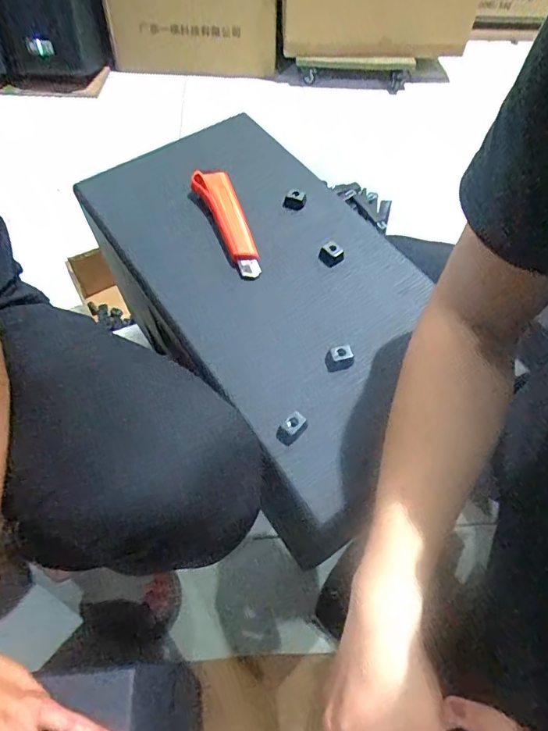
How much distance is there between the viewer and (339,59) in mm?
1749

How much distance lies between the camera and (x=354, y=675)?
317 millimetres

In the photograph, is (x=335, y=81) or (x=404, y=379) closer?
(x=404, y=379)

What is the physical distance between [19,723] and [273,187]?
525mm

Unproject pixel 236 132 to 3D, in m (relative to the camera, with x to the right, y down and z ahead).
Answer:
(-0.044, -0.276, 0.572)

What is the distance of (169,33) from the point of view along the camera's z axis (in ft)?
4.42

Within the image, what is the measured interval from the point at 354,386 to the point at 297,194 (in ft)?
0.78

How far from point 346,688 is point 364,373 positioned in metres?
0.24

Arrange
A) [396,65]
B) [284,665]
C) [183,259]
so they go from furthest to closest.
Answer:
[396,65], [284,665], [183,259]

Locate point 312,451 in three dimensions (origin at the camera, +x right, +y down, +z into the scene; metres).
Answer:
(0.032, 0.071, 0.404)

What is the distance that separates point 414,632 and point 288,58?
1.79 metres

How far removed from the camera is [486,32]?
178.4cm

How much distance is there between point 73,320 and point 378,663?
0.41 meters

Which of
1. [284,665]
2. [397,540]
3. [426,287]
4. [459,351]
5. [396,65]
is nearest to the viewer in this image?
[397,540]

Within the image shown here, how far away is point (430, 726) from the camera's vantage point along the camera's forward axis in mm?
303

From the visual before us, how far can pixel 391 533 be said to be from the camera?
32.9 cm

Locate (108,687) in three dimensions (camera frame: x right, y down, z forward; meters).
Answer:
(-0.135, 0.261, 0.392)

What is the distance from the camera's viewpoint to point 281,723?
60.9cm

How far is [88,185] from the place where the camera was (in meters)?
0.56

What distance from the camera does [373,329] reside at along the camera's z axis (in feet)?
1.54

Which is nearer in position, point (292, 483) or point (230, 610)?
point (292, 483)

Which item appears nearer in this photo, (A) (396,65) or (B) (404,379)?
(B) (404,379)
